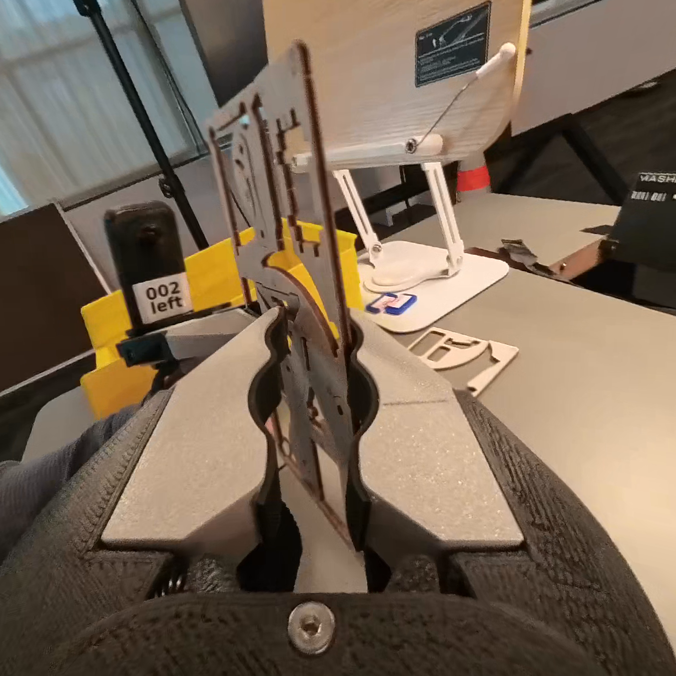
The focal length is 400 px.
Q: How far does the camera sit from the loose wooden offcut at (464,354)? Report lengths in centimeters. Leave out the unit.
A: 36.5
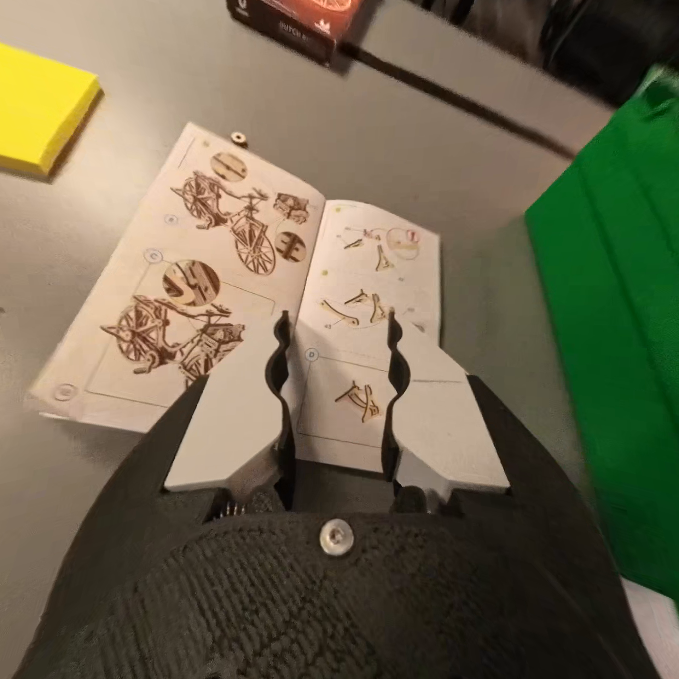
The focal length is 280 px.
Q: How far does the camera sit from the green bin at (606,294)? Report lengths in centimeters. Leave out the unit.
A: 17.8
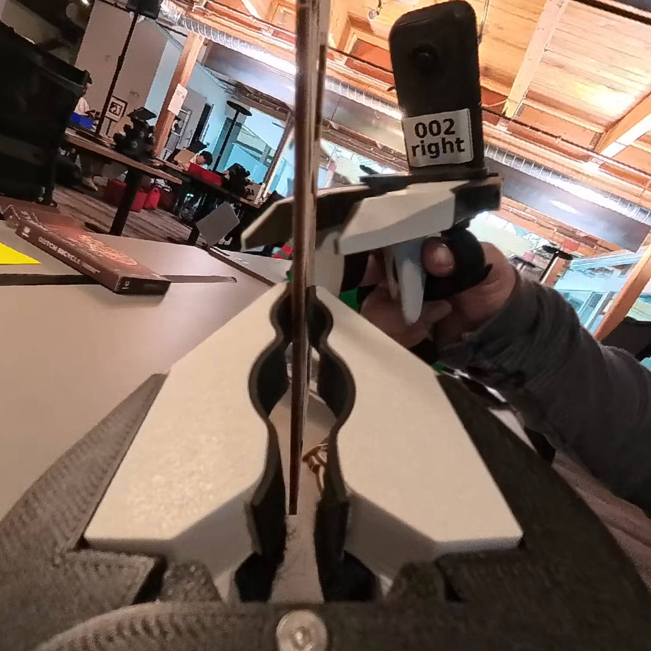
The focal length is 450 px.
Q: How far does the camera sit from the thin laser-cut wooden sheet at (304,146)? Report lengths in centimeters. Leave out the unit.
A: 10.1
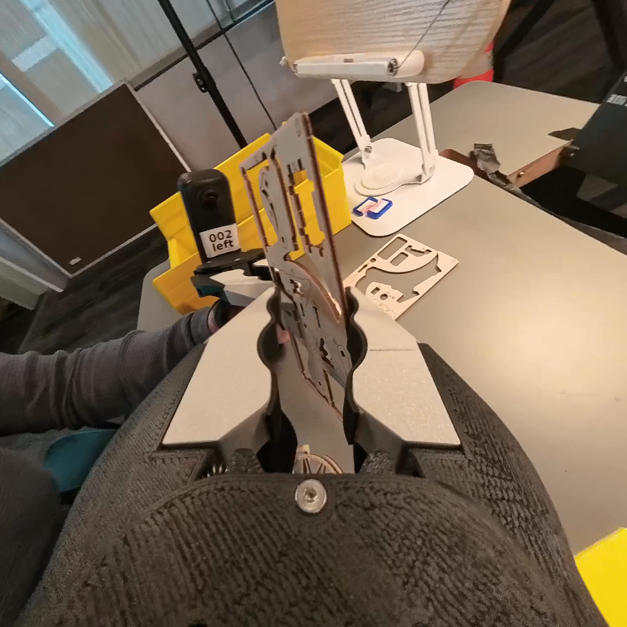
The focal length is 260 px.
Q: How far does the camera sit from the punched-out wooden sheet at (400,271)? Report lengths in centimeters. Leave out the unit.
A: 31.7
